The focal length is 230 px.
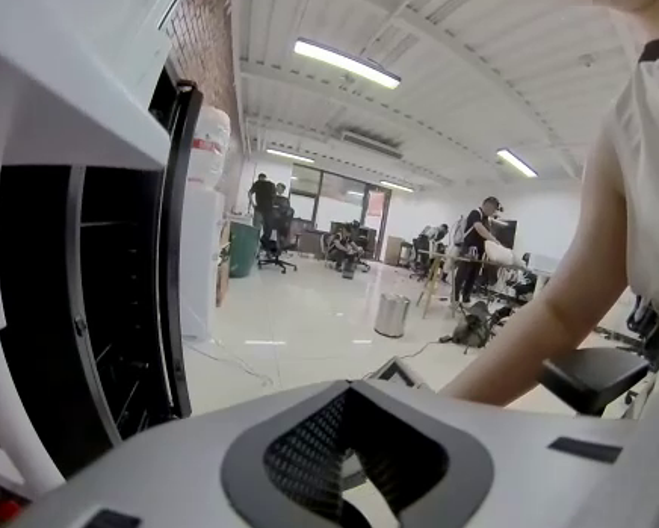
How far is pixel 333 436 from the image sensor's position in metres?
0.084

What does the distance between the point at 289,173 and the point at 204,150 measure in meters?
3.096

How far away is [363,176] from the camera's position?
4.007m

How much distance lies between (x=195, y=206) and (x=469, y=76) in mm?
2748

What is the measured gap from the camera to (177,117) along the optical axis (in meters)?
0.464

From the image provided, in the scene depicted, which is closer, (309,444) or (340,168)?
(309,444)

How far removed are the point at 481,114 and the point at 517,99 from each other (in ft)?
1.673

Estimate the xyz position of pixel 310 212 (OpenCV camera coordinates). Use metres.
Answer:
(-0.336, -0.916, 3.971)

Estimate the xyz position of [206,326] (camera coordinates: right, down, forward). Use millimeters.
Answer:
(-668, 333, 1126)

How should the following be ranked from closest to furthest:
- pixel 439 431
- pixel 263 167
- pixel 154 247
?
pixel 439 431, pixel 154 247, pixel 263 167

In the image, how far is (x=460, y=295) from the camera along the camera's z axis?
8.636 ft

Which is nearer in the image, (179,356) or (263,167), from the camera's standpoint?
(179,356)

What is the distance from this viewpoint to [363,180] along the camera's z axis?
158.28 inches

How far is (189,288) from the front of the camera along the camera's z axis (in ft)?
3.497

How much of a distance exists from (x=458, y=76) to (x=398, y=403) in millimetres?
2929

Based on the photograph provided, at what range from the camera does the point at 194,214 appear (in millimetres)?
1001

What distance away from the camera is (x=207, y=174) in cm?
103.7

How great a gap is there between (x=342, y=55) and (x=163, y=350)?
2.393 meters

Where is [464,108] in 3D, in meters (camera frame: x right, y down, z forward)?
(1.634, -1.920, 2.197)

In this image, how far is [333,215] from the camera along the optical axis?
396.5 cm

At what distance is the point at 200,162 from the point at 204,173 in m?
0.058

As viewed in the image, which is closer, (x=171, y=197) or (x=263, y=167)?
(x=171, y=197)

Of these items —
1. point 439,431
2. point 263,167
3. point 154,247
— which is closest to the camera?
point 439,431
